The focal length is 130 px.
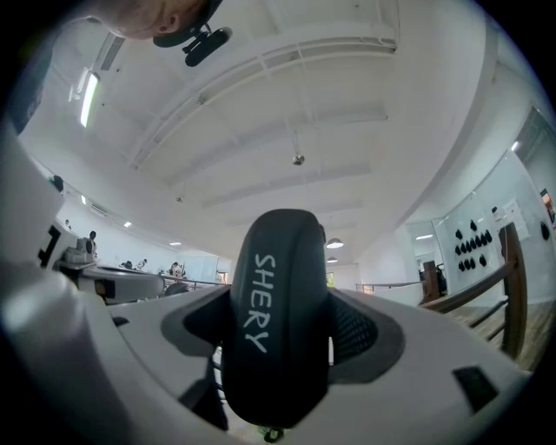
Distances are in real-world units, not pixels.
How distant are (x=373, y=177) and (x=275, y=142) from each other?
260.7 cm

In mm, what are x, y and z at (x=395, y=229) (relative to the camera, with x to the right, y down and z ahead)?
(2744, 144, 2505)

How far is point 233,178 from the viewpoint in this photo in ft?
11.029

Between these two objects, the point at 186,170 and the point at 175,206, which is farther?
the point at 175,206

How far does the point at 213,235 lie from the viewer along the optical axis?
16.624 feet

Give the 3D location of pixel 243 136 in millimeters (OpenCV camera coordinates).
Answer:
(-729, -1734, 2270)

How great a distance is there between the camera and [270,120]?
199.7 cm

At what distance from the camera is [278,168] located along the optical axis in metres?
3.090

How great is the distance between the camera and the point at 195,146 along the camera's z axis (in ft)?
7.656

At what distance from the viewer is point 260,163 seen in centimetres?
295.4

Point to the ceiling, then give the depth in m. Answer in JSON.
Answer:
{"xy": [295, 104], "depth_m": 1.733}

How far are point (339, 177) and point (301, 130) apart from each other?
1629mm

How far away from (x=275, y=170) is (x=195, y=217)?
343.6 cm

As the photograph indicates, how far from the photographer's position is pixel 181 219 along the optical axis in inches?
153.85

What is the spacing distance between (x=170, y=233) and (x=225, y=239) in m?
2.326

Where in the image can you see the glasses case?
[276,322]

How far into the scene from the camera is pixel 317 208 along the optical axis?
14.728ft

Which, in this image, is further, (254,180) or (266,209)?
(266,209)

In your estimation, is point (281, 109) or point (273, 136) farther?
point (273, 136)
